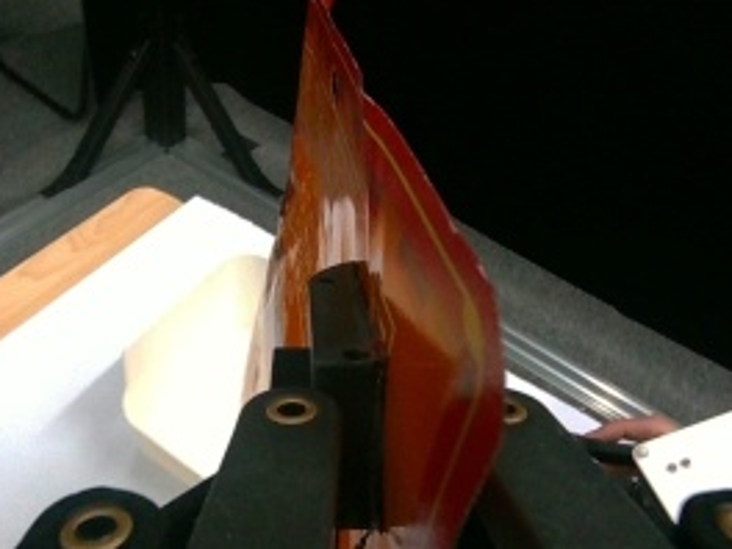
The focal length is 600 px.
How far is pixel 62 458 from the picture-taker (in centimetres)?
38.0

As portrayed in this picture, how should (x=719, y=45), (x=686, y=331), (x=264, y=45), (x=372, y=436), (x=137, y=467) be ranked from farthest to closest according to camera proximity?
1. (x=264, y=45)
2. (x=686, y=331)
3. (x=719, y=45)
4. (x=137, y=467)
5. (x=372, y=436)

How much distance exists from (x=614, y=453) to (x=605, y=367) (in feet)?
3.38

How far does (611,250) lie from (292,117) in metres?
0.86

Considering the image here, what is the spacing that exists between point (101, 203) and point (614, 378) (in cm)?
122.7

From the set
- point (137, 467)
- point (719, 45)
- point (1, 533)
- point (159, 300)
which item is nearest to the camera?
point (1, 533)

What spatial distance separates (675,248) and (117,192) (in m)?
1.25

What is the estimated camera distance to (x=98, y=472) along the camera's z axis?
38.0 cm

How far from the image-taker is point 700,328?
1339 mm

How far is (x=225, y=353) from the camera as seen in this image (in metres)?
0.46

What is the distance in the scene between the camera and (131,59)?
4.515 feet

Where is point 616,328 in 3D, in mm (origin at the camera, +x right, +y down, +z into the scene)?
(564, 124, 1424)

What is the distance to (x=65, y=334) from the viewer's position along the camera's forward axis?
444mm

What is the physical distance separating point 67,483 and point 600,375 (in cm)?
117.7

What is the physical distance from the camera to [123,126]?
5.304 feet

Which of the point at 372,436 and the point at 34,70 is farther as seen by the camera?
the point at 34,70

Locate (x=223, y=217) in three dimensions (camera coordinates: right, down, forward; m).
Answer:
(-0.137, -0.054, 0.567)

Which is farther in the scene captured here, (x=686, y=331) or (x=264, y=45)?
(x=264, y=45)

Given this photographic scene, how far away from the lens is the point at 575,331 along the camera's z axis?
4.578 feet

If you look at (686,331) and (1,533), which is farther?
(686,331)

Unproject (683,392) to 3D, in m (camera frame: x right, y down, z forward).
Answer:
(0.668, 0.251, 1.335)

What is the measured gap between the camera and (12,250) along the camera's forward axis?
124.8 centimetres

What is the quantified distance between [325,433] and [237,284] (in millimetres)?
376
